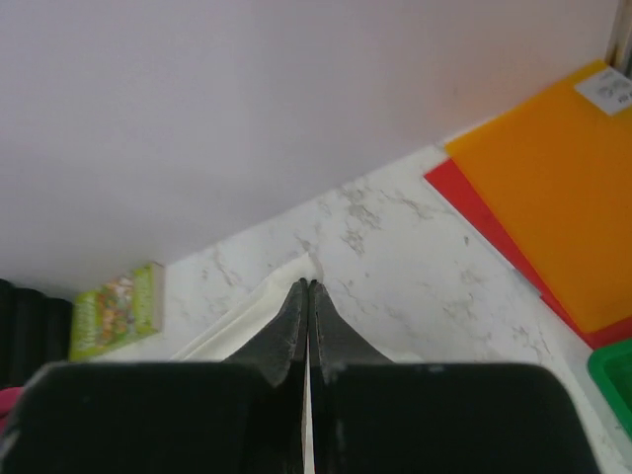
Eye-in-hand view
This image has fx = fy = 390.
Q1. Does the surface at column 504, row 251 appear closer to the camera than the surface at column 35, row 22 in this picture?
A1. no

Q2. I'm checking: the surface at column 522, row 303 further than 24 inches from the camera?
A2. no

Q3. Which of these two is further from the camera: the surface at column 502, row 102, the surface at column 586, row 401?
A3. the surface at column 502, row 102

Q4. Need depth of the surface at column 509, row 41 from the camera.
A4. 18.8 inches

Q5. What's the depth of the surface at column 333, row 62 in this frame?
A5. 18.0 inches

